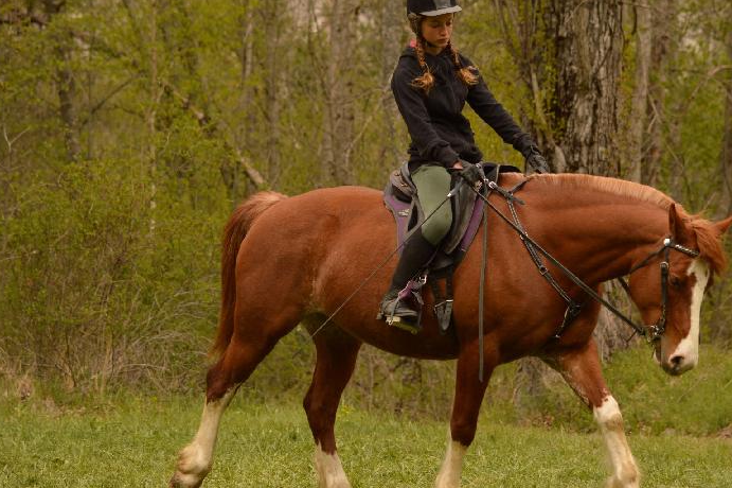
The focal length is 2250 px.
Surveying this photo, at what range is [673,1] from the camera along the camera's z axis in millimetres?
45403

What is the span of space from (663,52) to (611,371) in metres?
18.0

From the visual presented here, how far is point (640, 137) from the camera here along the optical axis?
3294 centimetres

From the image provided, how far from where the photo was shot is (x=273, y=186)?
40.3 m

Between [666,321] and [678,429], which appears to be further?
[678,429]

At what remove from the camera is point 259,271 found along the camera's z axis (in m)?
15.6

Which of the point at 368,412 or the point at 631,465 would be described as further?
the point at 368,412

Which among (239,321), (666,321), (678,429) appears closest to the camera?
(666,321)

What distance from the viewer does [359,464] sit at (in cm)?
1873

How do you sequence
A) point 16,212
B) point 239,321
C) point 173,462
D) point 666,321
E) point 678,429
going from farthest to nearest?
point 16,212 → point 678,429 → point 173,462 → point 239,321 → point 666,321

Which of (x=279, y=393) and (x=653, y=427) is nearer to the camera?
(x=653, y=427)

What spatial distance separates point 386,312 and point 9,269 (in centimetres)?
1616

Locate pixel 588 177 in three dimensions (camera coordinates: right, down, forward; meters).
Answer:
(1.41, -0.42, 14.25)

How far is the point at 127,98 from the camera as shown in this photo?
50919mm

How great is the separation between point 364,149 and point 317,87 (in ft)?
28.8

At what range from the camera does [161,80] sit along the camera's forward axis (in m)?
44.1

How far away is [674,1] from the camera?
46.7m

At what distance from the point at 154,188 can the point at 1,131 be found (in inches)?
790

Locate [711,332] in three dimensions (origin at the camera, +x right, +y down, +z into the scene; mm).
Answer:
(6683, 1712, 43473)

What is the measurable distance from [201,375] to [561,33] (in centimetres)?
768

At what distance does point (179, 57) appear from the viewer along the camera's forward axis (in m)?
47.9

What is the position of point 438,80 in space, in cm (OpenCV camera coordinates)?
(47, -107, 1474)

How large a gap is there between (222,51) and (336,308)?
37.1m
